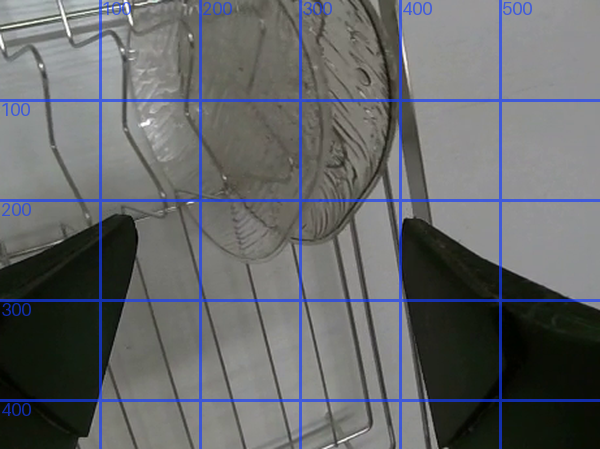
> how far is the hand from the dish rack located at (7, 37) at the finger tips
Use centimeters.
19.8cm.
